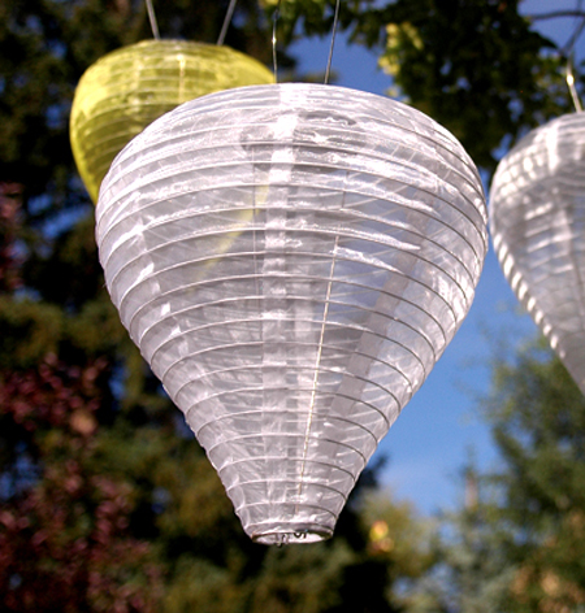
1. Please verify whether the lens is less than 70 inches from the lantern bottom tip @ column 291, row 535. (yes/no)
Yes
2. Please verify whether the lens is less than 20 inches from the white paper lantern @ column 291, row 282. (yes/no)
No
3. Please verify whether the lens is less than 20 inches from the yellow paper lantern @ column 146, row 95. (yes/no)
No
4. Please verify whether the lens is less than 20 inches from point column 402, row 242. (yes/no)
No
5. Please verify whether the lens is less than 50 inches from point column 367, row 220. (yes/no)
Yes
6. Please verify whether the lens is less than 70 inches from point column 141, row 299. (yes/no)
Yes
